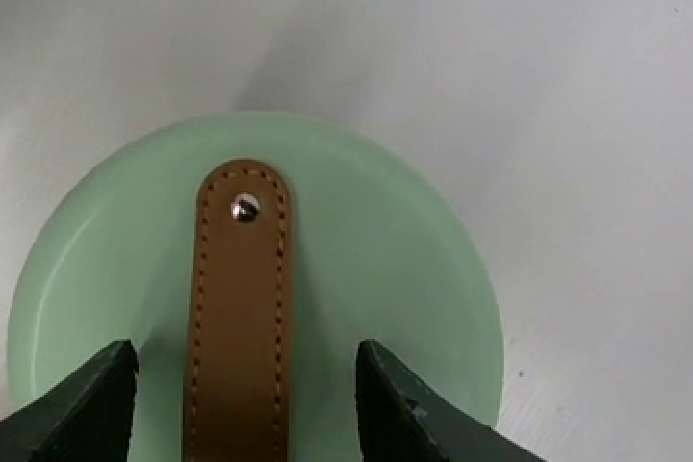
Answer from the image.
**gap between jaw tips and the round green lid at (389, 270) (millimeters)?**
34 mm

